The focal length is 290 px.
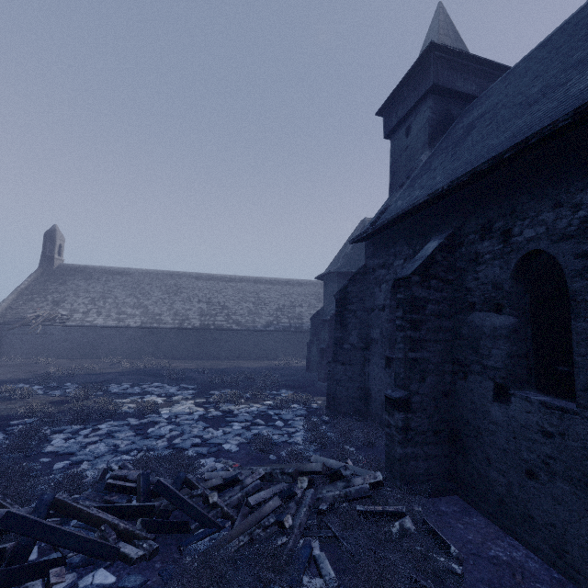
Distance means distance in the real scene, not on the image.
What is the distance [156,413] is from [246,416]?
143 inches

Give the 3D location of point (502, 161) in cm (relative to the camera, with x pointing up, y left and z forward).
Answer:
(256, -401, 567)

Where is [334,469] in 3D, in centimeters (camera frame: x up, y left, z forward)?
(-392, -91, 655)

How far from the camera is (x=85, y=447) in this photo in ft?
27.5

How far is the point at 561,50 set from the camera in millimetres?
7492

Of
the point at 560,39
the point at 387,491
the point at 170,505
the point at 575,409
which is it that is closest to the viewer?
the point at 575,409

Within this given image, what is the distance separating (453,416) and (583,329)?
3400 mm

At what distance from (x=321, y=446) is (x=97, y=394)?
1148 centimetres

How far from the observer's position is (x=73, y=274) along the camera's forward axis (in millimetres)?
30406

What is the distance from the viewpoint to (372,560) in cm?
448

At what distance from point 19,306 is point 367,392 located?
30.9 m

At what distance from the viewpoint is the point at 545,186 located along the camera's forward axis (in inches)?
207

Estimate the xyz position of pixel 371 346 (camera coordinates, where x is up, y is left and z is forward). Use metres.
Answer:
(-1.99, -2.92, 11.07)

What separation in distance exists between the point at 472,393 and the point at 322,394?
32.8ft

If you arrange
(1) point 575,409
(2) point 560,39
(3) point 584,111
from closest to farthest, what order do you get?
(3) point 584,111 < (1) point 575,409 < (2) point 560,39

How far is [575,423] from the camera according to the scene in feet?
15.1

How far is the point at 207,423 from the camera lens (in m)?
10.9

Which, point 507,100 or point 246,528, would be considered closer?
point 246,528

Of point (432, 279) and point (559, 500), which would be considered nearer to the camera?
point (559, 500)

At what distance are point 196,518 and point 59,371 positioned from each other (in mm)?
18498

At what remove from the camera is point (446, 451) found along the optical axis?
22.3ft

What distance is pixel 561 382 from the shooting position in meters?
5.17

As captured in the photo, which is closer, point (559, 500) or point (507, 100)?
point (559, 500)
